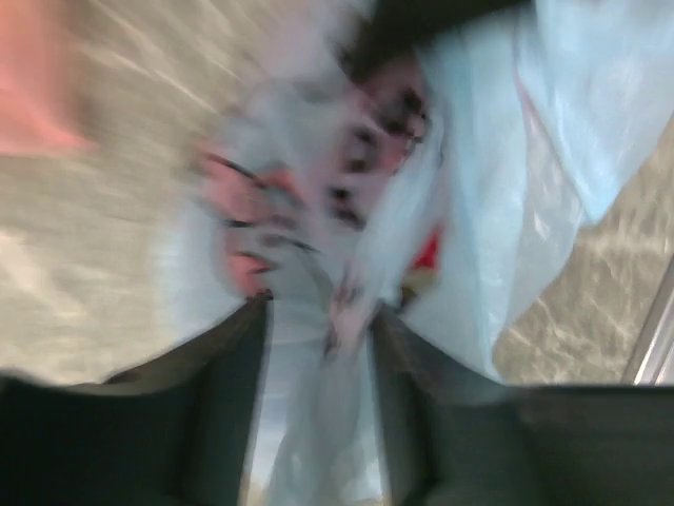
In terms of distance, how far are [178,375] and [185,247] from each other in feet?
0.660

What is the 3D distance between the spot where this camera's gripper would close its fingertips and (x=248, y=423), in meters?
0.047

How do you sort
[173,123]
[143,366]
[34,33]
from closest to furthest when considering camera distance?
[143,366] < [34,33] < [173,123]

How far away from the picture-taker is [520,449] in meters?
0.039

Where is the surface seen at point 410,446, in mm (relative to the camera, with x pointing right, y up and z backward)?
(14, -35, -76)

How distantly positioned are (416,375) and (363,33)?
0.449 ft

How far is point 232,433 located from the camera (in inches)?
4.06

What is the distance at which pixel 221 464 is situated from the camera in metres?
0.095

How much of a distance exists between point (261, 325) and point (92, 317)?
0.183m

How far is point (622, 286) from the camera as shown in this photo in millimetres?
302

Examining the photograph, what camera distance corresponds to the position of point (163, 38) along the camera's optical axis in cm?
24.7

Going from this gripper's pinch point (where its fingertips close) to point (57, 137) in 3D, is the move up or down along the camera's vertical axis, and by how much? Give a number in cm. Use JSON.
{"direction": "up", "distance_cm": 8.1}

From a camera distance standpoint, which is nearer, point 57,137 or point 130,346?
point 57,137

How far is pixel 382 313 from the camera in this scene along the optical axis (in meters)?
0.127

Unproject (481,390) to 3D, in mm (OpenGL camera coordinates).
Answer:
(25, -23, -70)

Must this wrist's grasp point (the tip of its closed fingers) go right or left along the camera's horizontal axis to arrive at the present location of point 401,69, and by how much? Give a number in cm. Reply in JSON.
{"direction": "right", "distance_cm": 3.6}

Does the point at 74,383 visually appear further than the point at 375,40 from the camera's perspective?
Yes

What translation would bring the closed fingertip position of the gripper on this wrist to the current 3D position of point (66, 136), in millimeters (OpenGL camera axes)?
(-141, 83, -74)

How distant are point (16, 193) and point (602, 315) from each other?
0.406m

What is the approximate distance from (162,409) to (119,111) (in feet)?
0.795

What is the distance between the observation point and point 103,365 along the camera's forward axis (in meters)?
0.269

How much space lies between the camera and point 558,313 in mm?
299

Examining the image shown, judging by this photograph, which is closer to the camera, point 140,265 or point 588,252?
point 140,265

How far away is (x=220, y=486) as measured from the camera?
95mm

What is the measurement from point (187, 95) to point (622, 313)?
0.341m

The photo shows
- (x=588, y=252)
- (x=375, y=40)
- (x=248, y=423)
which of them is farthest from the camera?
(x=588, y=252)

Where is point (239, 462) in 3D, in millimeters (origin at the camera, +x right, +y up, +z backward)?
(-26, -56, -111)
